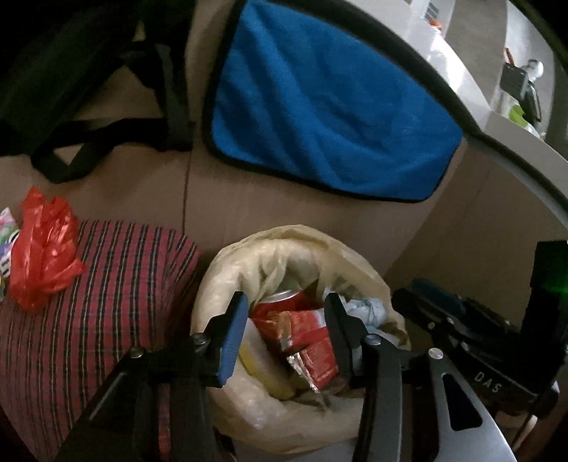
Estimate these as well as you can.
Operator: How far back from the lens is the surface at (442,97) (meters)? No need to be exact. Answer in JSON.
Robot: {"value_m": 0.19}
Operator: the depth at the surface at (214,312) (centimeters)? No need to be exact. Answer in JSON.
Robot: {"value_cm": 16}
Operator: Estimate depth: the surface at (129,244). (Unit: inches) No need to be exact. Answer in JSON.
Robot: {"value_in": 7}
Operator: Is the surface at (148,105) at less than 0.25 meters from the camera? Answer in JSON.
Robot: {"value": true}
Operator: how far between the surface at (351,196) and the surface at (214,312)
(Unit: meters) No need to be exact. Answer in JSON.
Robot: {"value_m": 0.20}
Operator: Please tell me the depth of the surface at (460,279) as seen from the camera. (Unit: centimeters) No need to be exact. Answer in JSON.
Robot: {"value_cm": 28}
